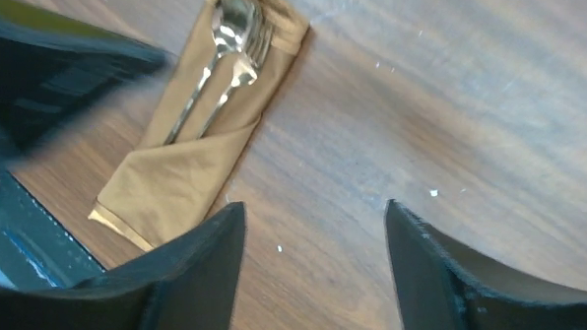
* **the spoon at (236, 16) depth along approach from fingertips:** 8 inches
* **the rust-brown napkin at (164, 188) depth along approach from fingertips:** 5 inches
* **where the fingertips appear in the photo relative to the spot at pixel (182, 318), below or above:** above
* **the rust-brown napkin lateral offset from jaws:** left 6 inches
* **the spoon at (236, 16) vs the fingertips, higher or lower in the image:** higher
